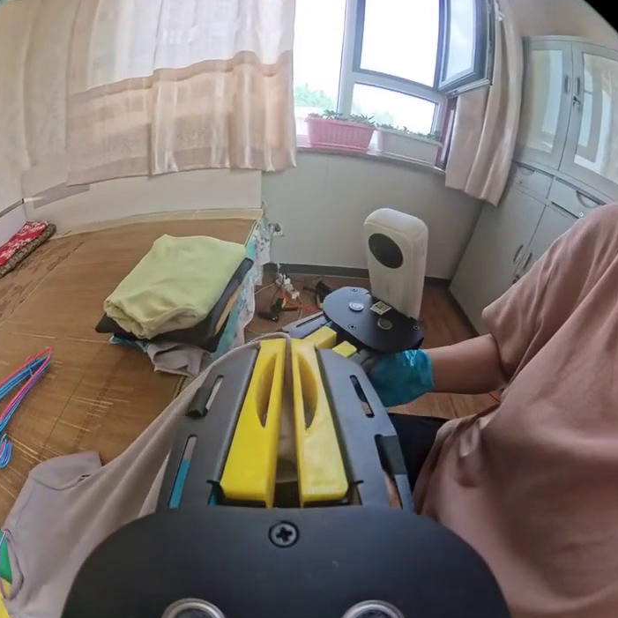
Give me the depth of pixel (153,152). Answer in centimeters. About 108.0 cm from the camera.
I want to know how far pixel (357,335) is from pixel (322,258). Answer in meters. My estimate is 1.607 m.
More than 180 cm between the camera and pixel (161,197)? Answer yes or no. No.
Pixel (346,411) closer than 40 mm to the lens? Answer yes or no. No.
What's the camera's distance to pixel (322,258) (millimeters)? Approximately 1747 mm.
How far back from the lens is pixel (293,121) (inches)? About 44.6 in from the camera.
